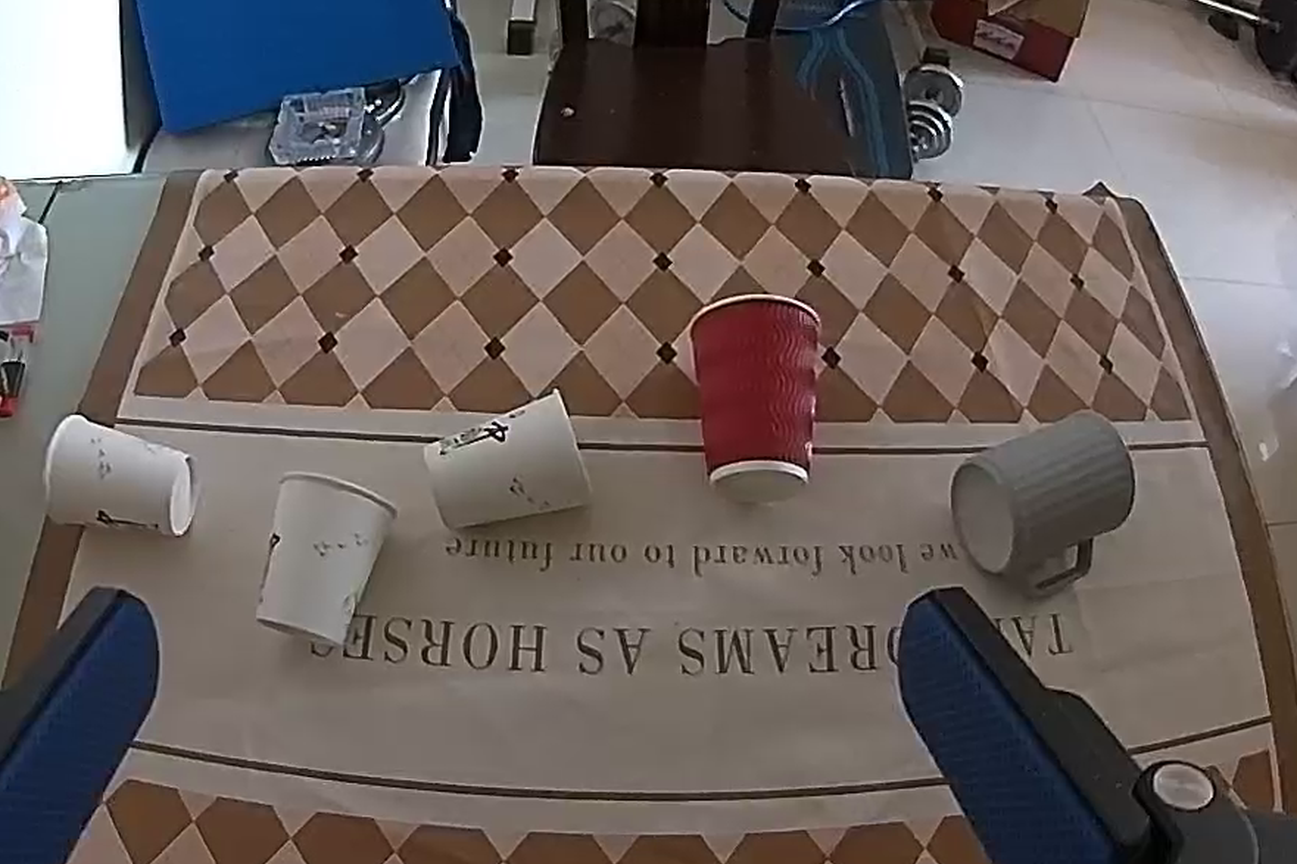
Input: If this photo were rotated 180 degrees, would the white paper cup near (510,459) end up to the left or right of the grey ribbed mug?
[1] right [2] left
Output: [1]
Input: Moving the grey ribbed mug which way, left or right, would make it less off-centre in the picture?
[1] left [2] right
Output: [1]
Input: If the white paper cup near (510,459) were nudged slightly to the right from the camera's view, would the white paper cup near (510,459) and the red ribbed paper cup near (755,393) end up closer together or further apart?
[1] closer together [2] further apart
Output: [1]
